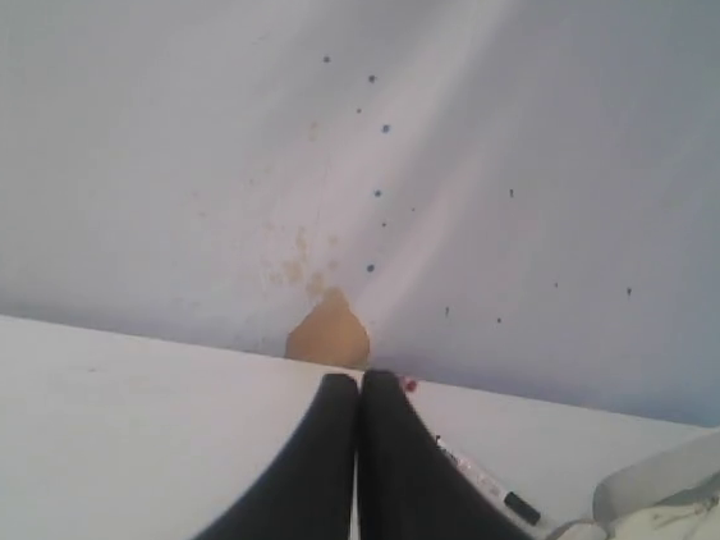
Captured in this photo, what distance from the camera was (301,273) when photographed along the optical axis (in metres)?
0.852

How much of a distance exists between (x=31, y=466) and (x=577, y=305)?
0.670 metres

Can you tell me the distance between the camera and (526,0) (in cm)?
70.7

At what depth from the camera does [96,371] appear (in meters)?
0.761

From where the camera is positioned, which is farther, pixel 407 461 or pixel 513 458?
pixel 513 458

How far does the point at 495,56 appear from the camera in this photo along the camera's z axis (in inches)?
28.79

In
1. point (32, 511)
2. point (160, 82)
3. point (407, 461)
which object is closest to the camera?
point (407, 461)

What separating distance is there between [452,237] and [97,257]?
476 mm

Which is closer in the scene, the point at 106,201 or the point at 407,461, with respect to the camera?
the point at 407,461

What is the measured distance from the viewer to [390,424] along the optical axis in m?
0.095

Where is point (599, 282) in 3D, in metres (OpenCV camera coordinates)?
(0.318, 0.016, 0.848)

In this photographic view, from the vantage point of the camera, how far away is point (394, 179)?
2.611ft

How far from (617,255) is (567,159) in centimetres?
15.1

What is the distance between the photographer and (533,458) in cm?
73.8

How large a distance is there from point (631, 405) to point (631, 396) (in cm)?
1.5

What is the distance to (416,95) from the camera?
75.3 cm

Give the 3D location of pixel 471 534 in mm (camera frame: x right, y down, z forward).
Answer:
(12, 28, 70)

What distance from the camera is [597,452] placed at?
2.547 feet

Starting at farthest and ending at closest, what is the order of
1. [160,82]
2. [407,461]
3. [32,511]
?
[160,82] > [32,511] > [407,461]

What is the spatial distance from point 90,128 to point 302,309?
357 millimetres

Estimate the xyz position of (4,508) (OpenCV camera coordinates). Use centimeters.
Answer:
(-29.7, 19.9, 53.6)

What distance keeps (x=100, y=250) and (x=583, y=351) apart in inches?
26.67
